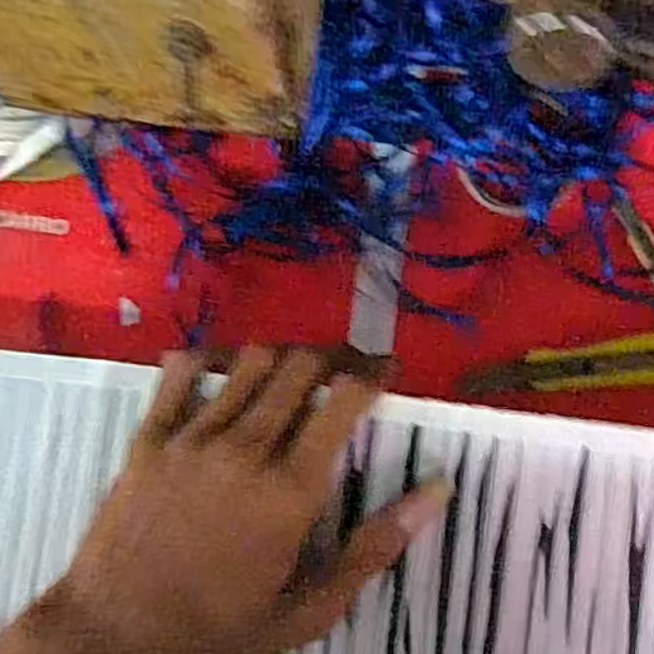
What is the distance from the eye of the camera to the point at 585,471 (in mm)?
283

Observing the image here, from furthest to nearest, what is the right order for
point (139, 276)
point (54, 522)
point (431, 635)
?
point (139, 276) → point (54, 522) → point (431, 635)

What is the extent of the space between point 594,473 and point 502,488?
0.126 ft

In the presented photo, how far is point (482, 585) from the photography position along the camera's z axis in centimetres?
27.8

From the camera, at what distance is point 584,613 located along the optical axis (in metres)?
0.269

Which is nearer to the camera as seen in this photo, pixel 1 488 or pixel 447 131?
pixel 1 488

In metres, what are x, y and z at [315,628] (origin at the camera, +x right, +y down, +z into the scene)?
(-0.004, 0.119, 0.282)

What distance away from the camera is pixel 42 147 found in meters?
0.510

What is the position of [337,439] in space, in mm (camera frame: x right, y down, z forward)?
(5, 46, 293)

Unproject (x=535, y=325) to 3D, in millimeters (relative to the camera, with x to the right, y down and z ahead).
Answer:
(136, -1, 466)

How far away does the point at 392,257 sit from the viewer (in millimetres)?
490

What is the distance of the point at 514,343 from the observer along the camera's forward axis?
46.5 cm

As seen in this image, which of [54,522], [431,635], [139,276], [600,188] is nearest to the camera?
[431,635]

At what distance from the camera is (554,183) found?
47.1 centimetres

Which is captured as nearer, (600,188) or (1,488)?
(1,488)

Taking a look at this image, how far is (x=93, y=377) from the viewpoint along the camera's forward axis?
325 mm

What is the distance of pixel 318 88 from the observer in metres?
0.482

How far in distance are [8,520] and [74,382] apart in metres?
0.061

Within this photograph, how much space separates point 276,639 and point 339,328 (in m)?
0.240

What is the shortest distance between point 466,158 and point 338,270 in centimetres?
10.8

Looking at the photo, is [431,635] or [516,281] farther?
[516,281]

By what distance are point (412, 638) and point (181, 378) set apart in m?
0.138

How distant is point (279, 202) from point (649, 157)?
0.781 ft
